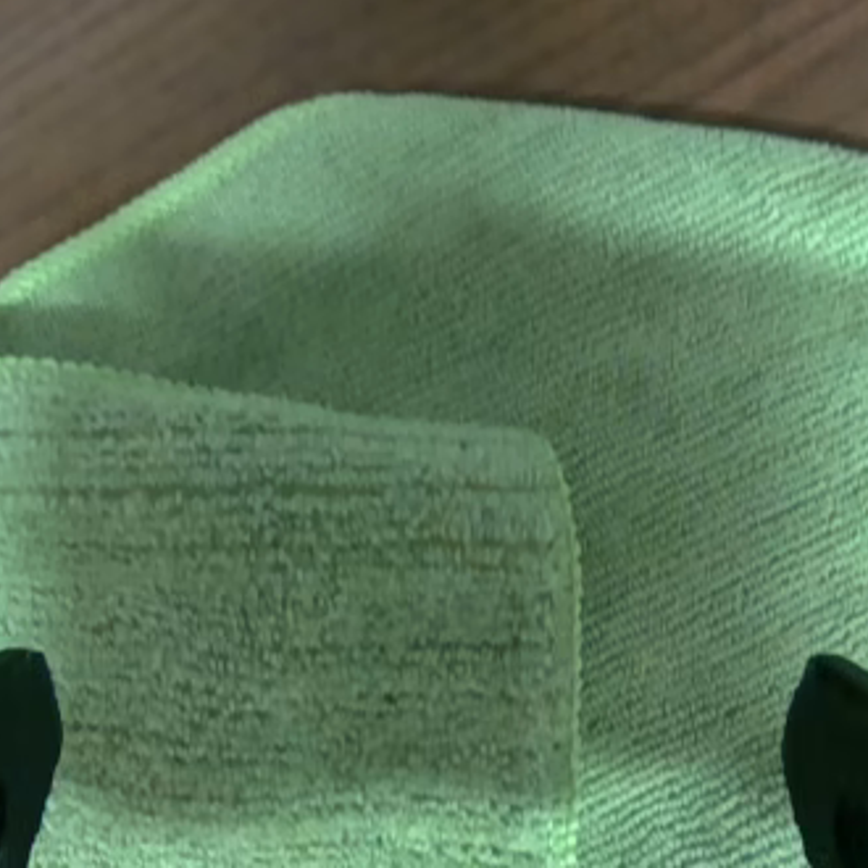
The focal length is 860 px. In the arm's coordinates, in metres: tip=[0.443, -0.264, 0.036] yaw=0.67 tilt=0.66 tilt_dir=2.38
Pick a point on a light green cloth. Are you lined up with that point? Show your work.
Light green cloth: at (480, 351)
Going straight down, the gripper lands at: (430, 668)
Offset right in the image ≈ 0.008 m
Offset up in the image ≈ 0.049 m
Image right, in the arm's axes = (cos(yaw), sin(yaw)) = (cos(0.67), sin(0.67)) = (0.784, 0.621)
Image up, in the arm's axes = (-sin(yaw), cos(yaw)) = (-0.621, 0.784)
Move = offset right × image right + offset up × image up = 0.008 × (0.784, 0.621) + 0.049 × (-0.621, 0.784) = (-0.024, 0.043) m
New position = tip + move = (0.443, -0.264) + (-0.024, 0.043) = (0.419, -0.221) m
Length of the move = √((-0.024)² + 0.043²) = 0.049 m
Lined up (within 0.02 m)? 0.049 ≥ 0.02, so no
